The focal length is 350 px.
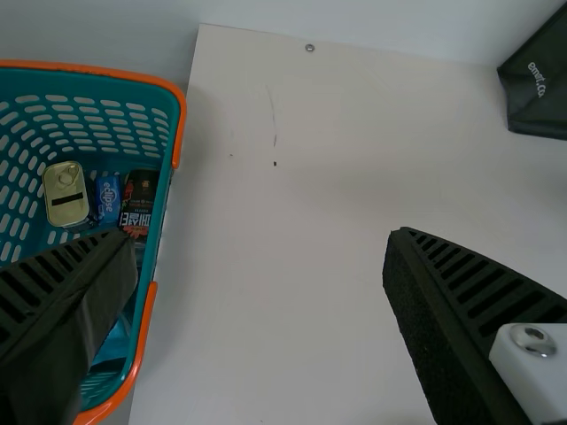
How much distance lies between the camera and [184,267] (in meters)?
0.398

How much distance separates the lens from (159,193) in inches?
14.09

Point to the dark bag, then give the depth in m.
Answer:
(532, 112), 0.500 m

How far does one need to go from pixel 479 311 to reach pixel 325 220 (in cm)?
36.3

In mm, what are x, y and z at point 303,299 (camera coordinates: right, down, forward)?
(23, 108, 403)

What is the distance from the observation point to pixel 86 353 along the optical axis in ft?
0.274

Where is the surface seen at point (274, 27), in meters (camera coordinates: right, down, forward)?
(-0.014, -0.270, 0.517)

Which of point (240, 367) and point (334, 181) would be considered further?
point (334, 181)

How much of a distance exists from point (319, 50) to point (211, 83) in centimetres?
17.6

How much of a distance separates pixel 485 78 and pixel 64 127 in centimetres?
65.9

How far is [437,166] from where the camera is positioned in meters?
0.490

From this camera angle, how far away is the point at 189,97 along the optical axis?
0.474 meters

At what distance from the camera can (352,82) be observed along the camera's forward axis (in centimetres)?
51.8

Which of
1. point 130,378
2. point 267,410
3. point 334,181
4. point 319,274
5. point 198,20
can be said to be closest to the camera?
point 130,378

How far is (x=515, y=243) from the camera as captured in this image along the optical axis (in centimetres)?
46.5

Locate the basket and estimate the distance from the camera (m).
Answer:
[179, 124], 0.385 m

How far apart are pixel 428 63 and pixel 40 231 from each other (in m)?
0.654

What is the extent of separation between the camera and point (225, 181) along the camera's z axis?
1.441ft

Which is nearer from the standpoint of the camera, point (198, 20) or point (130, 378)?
point (130, 378)
